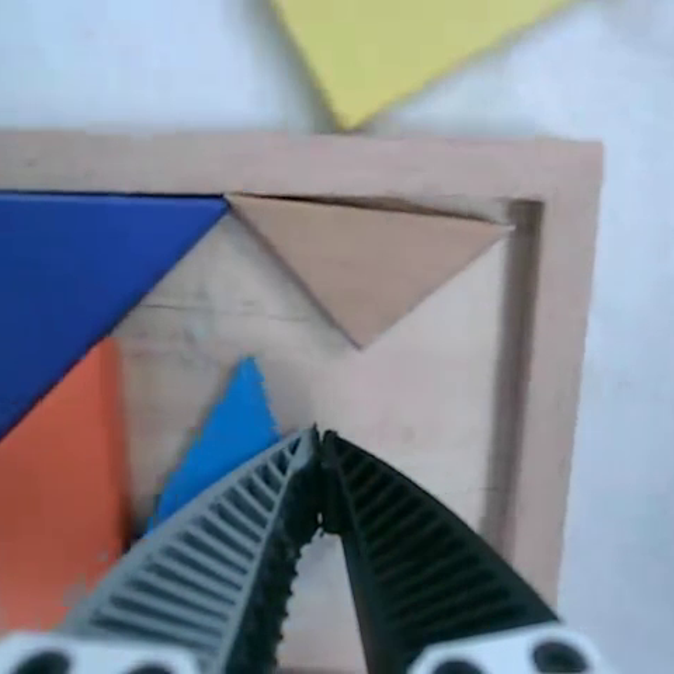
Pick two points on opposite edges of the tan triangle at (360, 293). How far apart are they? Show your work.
Physical size ≈ 2.3 cm
Opposite edges: (356, 344), (369, 208)
Size in pixels = √((369 − 356)² + (344 − 208)²) = 137 px
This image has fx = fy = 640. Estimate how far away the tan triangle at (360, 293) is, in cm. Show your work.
Distance = focal length × physical size / size in pixels = 640 × 2.3 / 137 = 10.7 cm
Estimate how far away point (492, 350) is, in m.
0.116
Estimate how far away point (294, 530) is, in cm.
10.9
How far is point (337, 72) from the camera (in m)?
0.101
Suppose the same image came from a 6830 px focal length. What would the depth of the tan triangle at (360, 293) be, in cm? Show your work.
Distance = focal length × physical size / size in pixels = 6830 × 2.3 / 137 = 114.7 cm
